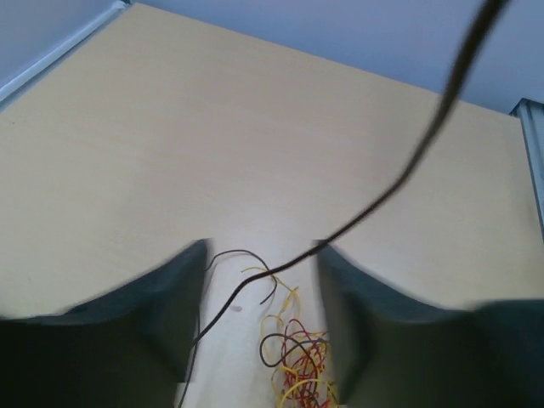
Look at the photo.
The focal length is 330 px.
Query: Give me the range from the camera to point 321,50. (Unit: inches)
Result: 23.2 in
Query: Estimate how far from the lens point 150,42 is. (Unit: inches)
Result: 21.1 in
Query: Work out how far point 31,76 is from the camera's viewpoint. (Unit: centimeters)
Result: 46.5 cm
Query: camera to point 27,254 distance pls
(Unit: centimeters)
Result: 32.3 cm
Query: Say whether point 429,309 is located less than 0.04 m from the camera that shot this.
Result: no
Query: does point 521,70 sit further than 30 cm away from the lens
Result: yes
